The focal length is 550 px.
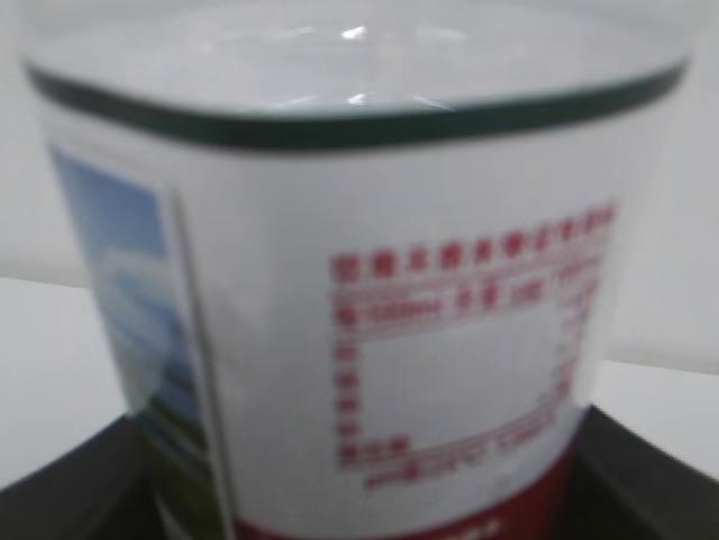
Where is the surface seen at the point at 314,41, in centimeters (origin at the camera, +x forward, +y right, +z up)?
(30.2, -2.6, 11.4)

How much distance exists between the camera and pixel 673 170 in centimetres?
29.4

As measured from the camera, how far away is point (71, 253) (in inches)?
14.52

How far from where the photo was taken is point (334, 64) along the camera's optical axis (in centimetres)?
30.0

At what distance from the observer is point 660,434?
0.29m

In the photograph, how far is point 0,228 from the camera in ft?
1.20

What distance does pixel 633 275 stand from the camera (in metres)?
0.33

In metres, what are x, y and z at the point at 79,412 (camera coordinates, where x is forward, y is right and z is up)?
(0.268, -0.136, -0.078)

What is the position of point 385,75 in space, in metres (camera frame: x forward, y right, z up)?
(0.298, 0.013, 0.093)

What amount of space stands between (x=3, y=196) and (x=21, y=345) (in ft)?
0.34

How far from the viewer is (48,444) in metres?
0.25

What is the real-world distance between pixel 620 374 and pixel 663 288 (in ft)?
0.19

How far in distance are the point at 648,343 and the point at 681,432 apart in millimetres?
72

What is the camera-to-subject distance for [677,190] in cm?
29.9

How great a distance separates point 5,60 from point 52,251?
4.91 inches

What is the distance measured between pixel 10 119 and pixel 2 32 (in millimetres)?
49

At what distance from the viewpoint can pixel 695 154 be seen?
11.37 inches

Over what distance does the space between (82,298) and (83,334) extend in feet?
0.12
